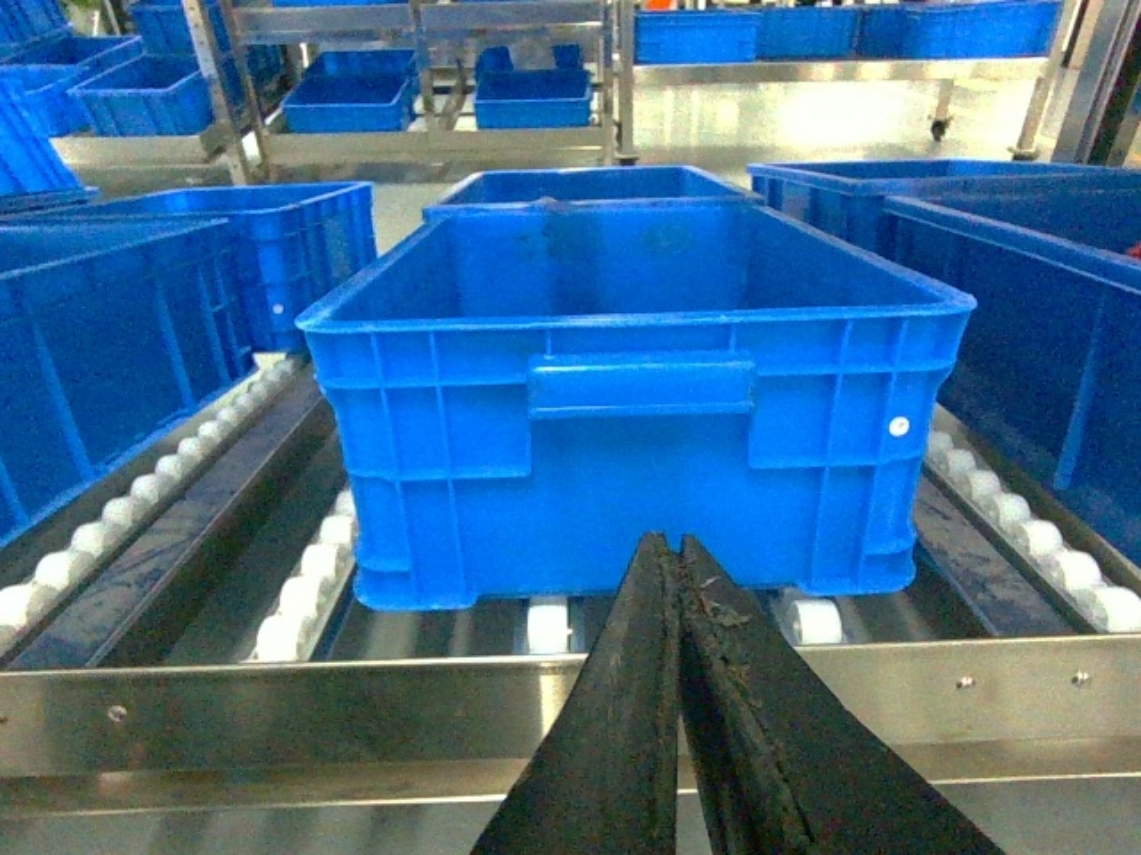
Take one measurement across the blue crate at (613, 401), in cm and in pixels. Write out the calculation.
Real size: about 29.8 cm
Edges: (335, 411), (934, 390)
Size in pixels = sqrt((934 - 335)^2 + (411 - 390)^2) = 599 px
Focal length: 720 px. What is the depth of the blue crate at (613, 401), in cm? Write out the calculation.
Depth = focal length * real size / size in pixels = 720 * 29.8 / 599 = 35.8 cm
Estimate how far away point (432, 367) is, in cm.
34.0
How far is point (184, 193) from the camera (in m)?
1.102
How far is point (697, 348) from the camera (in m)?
0.336
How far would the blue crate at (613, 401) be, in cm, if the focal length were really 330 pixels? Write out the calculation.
Depth = focal length * real size / size in pixels = 330 * 29.8 / 599 = 16.4 cm
